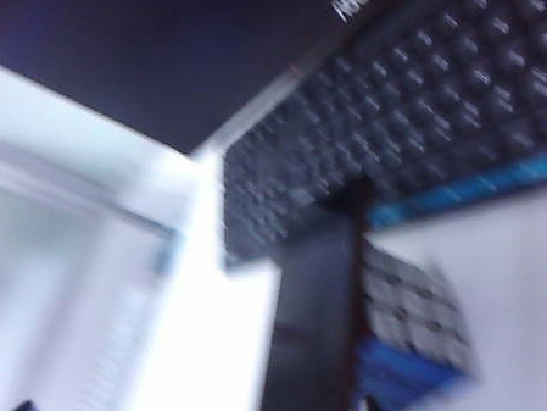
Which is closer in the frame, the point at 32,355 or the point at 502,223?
the point at 502,223

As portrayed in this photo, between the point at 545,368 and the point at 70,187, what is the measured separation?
0.780 m

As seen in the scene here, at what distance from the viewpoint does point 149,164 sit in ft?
2.532

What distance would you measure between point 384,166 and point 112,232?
0.680 meters

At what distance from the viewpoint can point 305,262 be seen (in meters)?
0.292

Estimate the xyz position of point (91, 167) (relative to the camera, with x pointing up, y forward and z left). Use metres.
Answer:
(0.057, 0.833, 0.276)

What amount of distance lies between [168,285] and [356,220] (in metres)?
0.515

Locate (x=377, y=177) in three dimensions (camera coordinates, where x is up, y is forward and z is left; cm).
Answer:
(1.7, 34.4, -6.4)

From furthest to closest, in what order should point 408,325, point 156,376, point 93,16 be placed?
1. point 156,376
2. point 93,16
3. point 408,325

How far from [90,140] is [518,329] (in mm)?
639

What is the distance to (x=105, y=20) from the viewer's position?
0.392 metres

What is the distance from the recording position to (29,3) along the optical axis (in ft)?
1.290

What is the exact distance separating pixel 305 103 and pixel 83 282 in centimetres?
58.8

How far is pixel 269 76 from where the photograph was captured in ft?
1.341

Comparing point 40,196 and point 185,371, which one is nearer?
point 185,371

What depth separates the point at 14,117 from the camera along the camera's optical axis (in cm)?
75.3

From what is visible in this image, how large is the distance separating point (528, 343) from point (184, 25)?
0.931 ft

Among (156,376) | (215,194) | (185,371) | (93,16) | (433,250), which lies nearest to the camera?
(433,250)

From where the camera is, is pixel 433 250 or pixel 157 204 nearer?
pixel 433 250

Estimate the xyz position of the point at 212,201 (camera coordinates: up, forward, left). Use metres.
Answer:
(0.005, 0.726, 0.080)

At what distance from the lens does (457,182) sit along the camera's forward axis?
0.949 feet

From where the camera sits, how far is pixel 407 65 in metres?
0.330

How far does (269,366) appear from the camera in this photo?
284 mm
